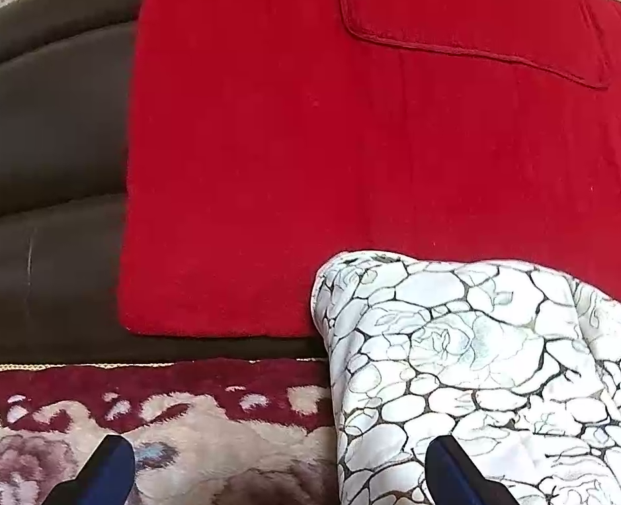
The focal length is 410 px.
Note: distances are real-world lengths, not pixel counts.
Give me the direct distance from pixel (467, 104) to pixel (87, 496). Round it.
45 cm
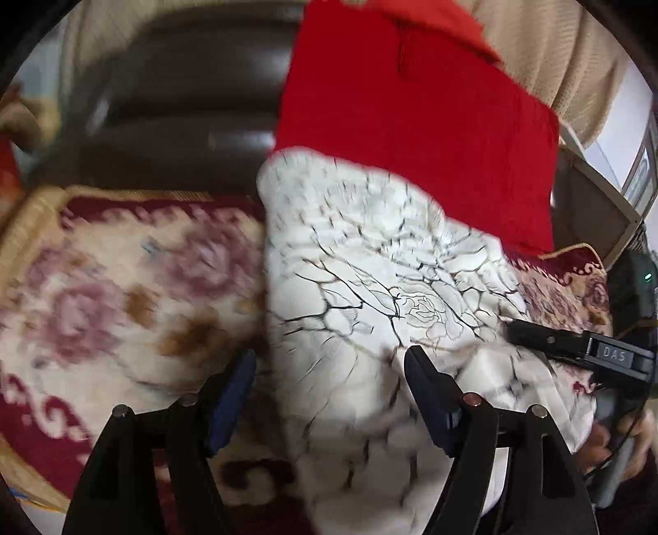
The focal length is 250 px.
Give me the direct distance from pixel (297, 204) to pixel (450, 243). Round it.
14 cm
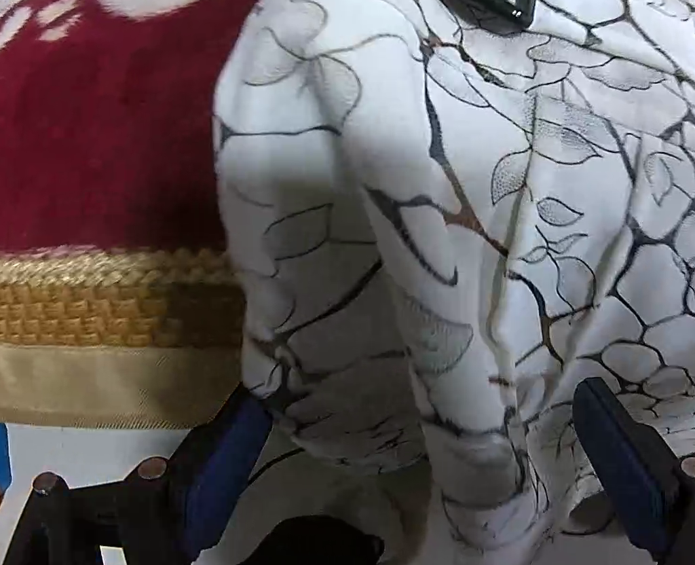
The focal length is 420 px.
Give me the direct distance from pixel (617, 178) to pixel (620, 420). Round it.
5 cm
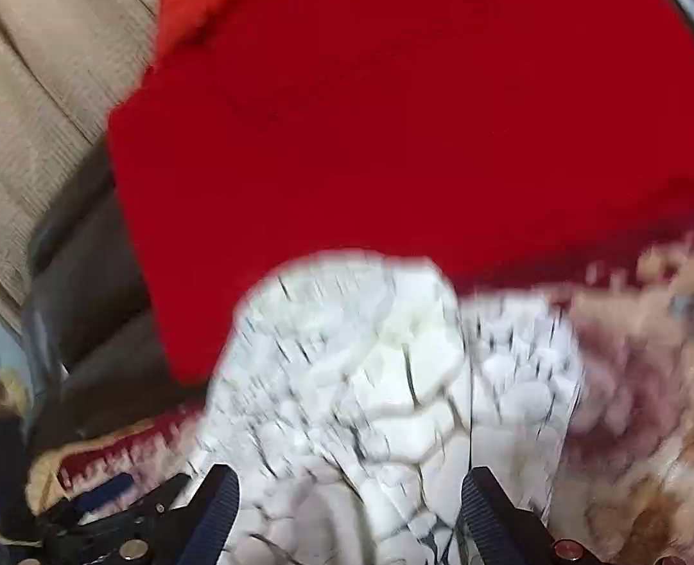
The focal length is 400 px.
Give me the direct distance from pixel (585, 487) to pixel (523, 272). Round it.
22 cm
